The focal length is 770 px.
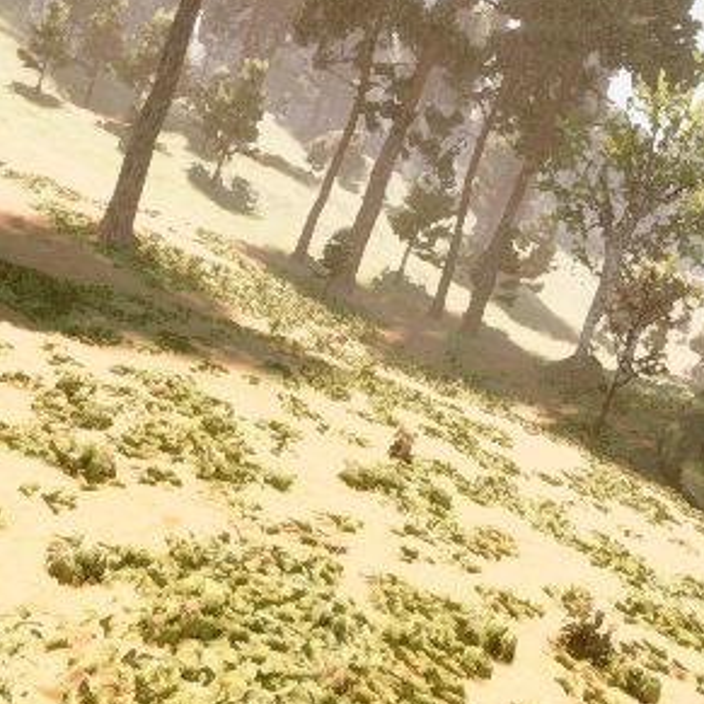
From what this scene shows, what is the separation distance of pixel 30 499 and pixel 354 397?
11921 mm

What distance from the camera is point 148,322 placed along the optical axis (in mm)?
20663

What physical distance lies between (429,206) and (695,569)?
34672 mm

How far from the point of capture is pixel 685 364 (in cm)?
7632

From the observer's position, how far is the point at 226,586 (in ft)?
28.0

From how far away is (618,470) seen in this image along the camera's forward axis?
24442 millimetres

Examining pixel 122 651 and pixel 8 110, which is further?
pixel 8 110

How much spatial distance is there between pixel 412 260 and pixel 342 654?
56883 mm

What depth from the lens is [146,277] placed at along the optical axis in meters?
27.4

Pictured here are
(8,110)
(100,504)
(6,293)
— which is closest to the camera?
(100,504)

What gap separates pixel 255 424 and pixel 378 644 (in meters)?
6.92

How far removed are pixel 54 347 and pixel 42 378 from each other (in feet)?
7.13

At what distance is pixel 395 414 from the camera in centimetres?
2059

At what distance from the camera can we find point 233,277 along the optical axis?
108 feet

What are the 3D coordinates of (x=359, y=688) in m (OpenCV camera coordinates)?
(0.08, 3.47, 8.12)

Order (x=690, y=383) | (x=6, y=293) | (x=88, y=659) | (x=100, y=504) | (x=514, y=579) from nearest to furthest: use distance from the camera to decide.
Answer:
(x=88, y=659), (x=100, y=504), (x=514, y=579), (x=6, y=293), (x=690, y=383)

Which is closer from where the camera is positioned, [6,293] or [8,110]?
[6,293]

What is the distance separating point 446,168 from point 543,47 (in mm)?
9073

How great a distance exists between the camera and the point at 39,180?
33575 millimetres

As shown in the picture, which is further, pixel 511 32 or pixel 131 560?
pixel 511 32

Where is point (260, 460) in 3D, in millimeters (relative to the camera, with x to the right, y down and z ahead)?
(-1617, 1902, 13670)

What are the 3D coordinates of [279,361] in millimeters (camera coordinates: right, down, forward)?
(-2039, 250, 21766)

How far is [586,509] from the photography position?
1832 centimetres
